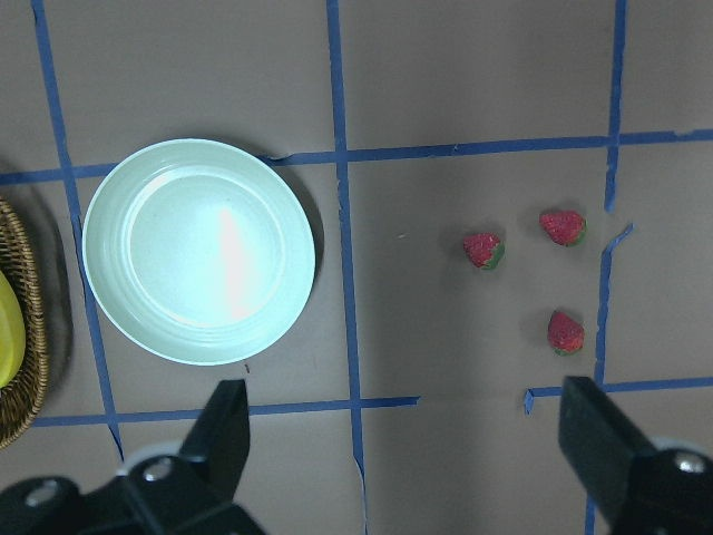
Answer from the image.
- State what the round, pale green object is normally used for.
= Serving food
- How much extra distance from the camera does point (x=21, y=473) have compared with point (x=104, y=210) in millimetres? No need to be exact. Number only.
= 75
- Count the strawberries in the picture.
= Three strawberries
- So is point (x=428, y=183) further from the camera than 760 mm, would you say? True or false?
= False
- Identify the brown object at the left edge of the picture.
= It is a woven basket with something yellow in it.
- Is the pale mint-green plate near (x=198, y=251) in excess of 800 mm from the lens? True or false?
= False
